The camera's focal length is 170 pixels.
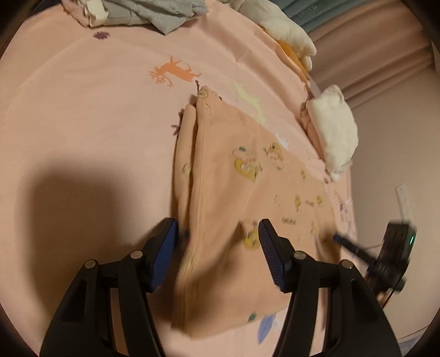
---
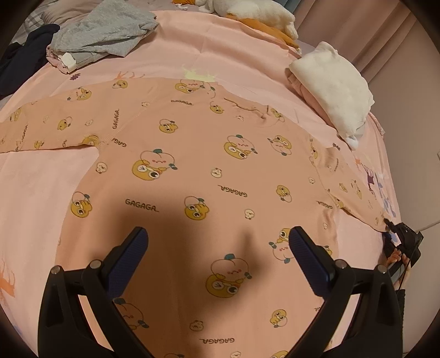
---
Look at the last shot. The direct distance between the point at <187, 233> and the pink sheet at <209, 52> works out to 41.4cm.
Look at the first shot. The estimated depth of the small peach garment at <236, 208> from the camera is 13.8cm.
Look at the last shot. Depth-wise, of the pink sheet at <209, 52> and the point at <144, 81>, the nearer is the point at <144, 81>.
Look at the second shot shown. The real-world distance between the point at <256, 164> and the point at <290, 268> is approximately 13.7cm.
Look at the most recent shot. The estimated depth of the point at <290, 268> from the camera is 16.5cm.
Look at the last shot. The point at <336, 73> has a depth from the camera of 30.6cm.
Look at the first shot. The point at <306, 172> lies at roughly 29.5cm from the camera.
